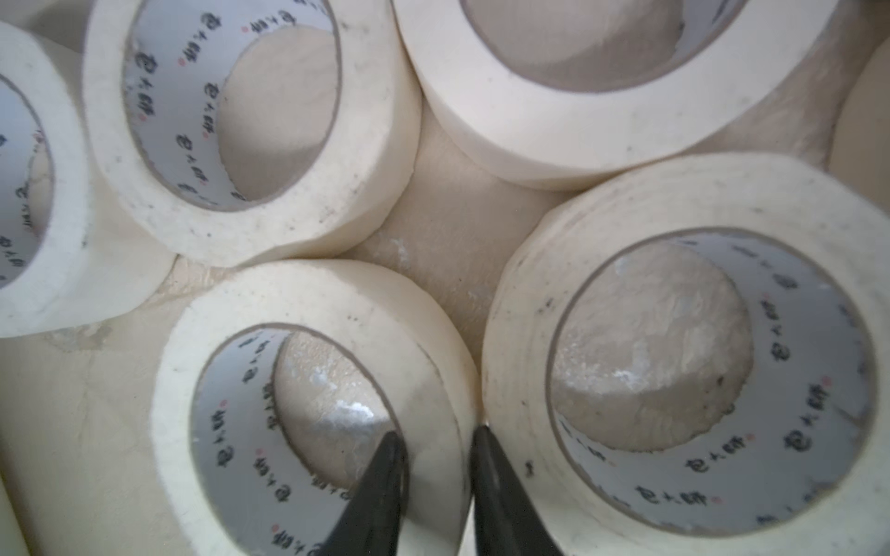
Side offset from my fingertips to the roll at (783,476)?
That's 0.10 m to the right.
